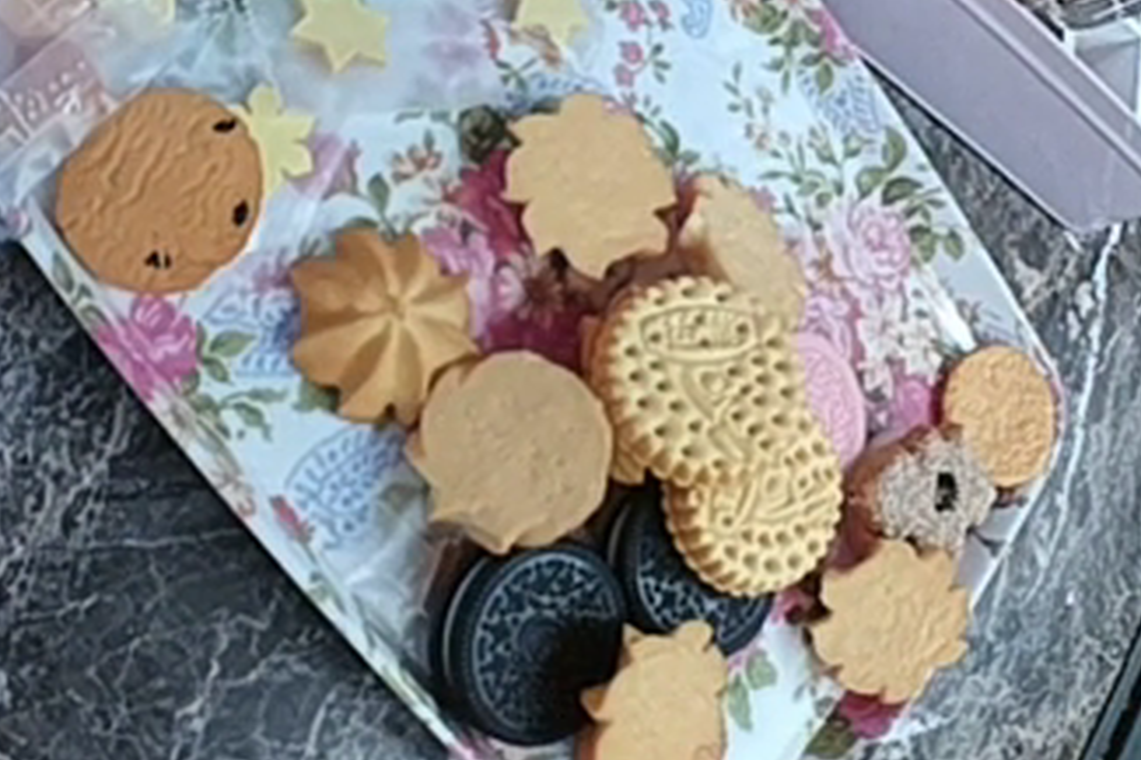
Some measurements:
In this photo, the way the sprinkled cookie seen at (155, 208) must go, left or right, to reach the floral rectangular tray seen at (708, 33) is right.
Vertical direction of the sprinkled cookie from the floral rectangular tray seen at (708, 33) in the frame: down
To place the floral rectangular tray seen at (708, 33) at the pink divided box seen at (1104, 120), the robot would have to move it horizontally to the right in the image.
